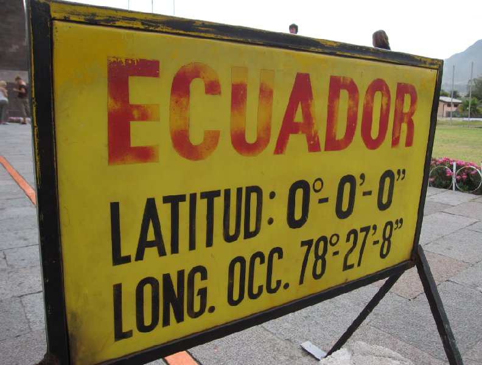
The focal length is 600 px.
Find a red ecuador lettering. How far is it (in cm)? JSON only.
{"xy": [266, 114], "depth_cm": 168.1}
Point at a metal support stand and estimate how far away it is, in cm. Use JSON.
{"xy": [437, 309], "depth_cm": 203.8}
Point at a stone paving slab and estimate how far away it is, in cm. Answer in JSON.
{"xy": [437, 269], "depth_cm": 340.3}
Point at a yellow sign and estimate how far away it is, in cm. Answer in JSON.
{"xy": [223, 179], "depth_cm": 165.0}
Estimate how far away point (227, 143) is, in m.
1.638
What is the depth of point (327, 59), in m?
1.760
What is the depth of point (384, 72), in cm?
187.8
